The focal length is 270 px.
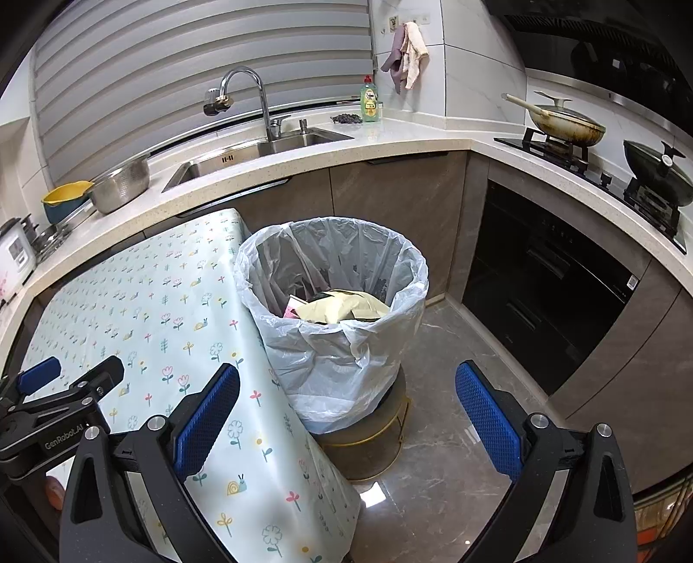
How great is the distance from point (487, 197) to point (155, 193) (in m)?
1.050

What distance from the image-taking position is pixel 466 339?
1.103 meters

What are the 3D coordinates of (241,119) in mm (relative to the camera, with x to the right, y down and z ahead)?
(-465, -750, 935)

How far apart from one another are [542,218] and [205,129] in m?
1.298

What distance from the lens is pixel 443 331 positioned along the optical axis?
45.42 inches

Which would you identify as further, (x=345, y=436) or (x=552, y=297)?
(x=552, y=297)

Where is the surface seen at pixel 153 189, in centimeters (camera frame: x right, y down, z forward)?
(-59.6, -31.1, 62.2)

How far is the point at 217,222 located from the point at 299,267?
22.0 centimetres

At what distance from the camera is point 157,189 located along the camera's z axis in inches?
24.06

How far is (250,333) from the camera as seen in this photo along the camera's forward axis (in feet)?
0.913

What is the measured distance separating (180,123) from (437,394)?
1529 mm

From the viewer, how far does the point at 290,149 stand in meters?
0.951

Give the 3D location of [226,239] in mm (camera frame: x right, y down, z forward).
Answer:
(-217, -92, 439)

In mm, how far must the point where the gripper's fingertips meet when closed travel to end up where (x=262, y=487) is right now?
137

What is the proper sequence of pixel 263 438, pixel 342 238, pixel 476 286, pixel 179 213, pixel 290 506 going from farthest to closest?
pixel 476 286 > pixel 179 213 > pixel 342 238 > pixel 263 438 > pixel 290 506

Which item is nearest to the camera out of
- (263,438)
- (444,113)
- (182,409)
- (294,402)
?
(182,409)

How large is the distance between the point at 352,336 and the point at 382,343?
0.141 ft

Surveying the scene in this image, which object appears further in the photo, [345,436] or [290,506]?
[345,436]

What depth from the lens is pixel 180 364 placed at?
0.815 ft

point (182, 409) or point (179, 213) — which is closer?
point (182, 409)

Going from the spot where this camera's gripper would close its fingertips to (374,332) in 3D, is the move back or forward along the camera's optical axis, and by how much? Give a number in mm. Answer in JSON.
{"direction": "forward", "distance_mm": 138}

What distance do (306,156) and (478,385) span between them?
633mm

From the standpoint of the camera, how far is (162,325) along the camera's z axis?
0.295 m

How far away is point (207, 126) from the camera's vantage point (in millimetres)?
870

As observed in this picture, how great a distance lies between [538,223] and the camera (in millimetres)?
642

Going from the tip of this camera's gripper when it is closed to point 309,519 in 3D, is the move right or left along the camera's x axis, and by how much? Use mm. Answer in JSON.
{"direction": "left", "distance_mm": 30}

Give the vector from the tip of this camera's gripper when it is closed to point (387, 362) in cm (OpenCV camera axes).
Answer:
(4.7, 4.9, 18.7)
